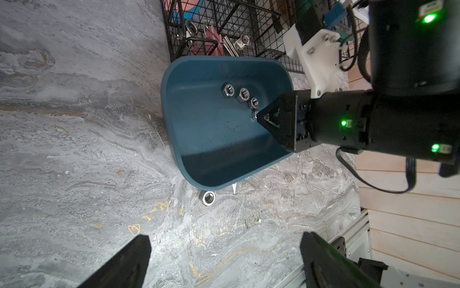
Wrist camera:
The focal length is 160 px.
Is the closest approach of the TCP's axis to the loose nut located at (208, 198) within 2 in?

No

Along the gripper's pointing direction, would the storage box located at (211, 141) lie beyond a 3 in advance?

Yes

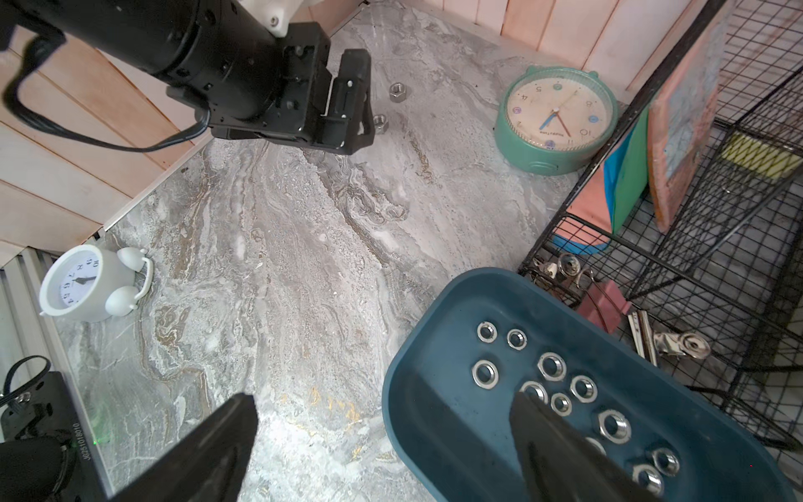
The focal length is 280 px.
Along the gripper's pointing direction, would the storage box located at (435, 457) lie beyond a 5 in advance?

No

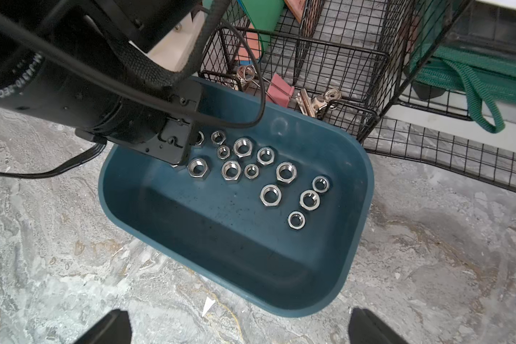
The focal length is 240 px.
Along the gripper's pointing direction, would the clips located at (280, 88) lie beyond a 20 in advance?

No

